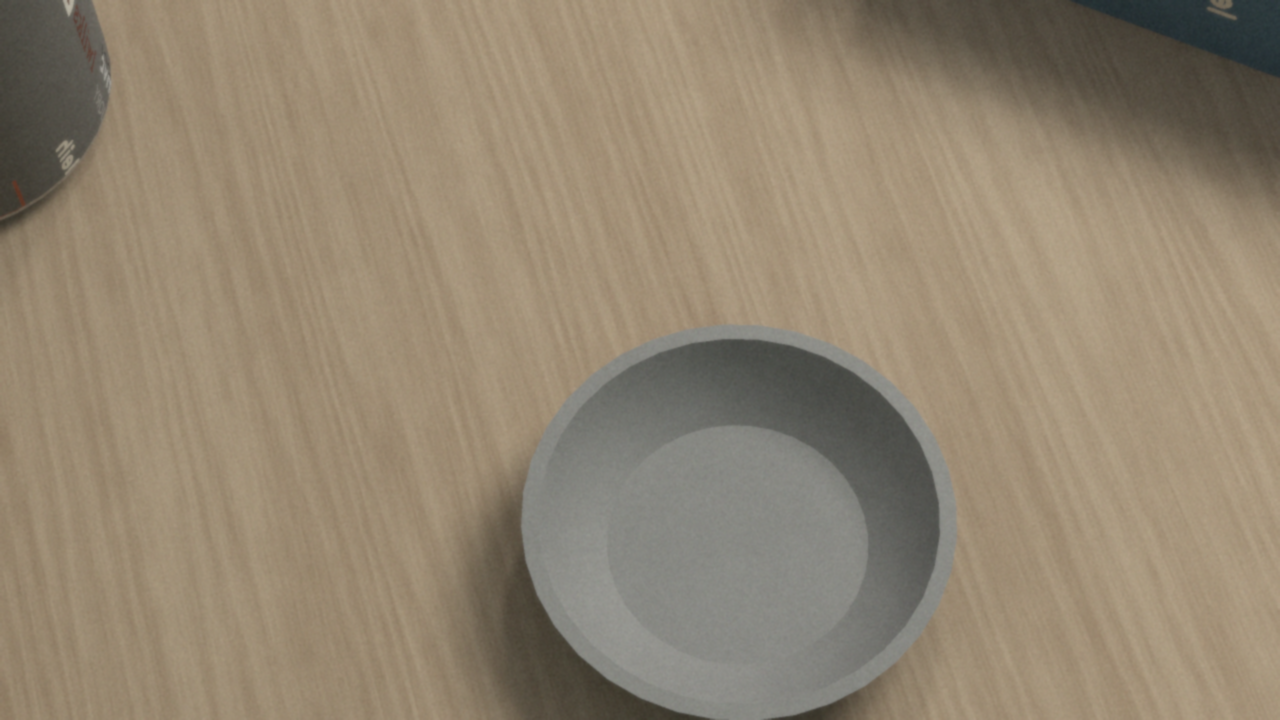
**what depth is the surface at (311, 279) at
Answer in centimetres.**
50.2

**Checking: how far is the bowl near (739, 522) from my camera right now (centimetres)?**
47.2

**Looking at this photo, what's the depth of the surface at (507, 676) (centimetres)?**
46.3

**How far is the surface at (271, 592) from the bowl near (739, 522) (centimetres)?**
8.5

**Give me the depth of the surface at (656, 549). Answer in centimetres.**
47.0

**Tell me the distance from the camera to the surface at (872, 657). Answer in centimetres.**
44.8

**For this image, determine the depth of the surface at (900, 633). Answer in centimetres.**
44.9

